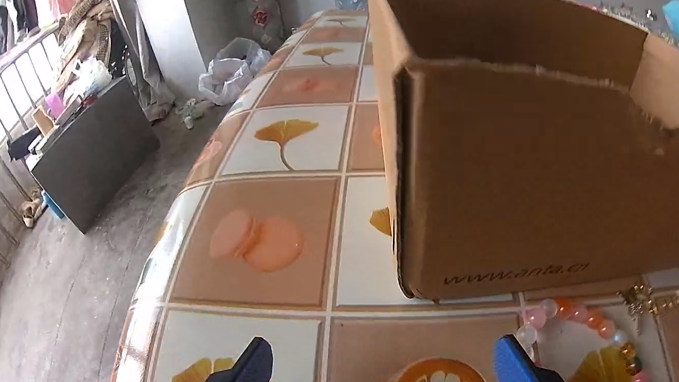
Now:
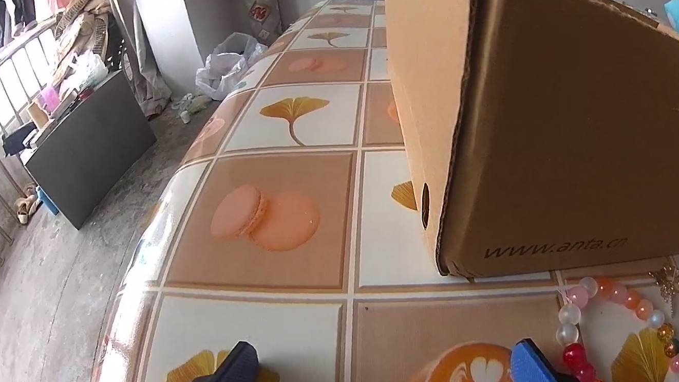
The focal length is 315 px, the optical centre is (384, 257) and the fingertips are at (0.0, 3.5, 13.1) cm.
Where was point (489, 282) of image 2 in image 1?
[452, 303]
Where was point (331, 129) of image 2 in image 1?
[318, 153]
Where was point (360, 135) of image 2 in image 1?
[345, 160]
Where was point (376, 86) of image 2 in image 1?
[363, 108]
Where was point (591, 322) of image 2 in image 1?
[549, 340]
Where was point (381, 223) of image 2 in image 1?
[358, 247]
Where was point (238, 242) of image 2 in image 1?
[233, 262]
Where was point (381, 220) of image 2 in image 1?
[359, 244]
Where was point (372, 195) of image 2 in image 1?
[352, 220]
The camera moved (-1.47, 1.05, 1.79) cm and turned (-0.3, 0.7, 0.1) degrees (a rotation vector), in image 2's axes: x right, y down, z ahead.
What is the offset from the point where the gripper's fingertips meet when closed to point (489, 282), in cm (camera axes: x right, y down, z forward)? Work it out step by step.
Match in image 1: (452, 303)
Lens distortion: small
With the camera's turn undone = (452, 303) rotated by (0.3, -0.7, -0.1) degrees = (448, 301)
Shift in x = 448 - 489 = -41 px
Pixels from centre = 448 - 384 = 64 px
Depth = (focal length * move right - pixels from centre * move ahead) / shift = (315 * (-1.47) - 64 * 1.79) / (-41) = (-463.05 - 114.56) / (-41) = -577.61 / (-41) = 14.1 cm
Right of the camera: about 4.9 cm
Down from the camera: about 1.1 cm
From the fingertips = (right, down, depth) - fingertips = (4.9, 1.1, 14.1) - (0.0, 3.5, 13.1) = (4.9, -2.4, 1.0) cm
Would closing now pinch that exact spot? no
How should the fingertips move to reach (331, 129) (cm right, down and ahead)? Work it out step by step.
Match in image 1: (318, 153)
Lens distortion: too large to triangulate
Depth: about 20.1 cm
Right of the camera: about -3.7 cm
Down from the camera: about -8.8 cm
From the fingertips = (right, down, depth) - fingertips = (-3.7, -8.8, 20.1) - (0.0, 3.5, 13.1) = (-3.7, -12.3, 7.0) cm
Would closing now pinch that exact spot? no
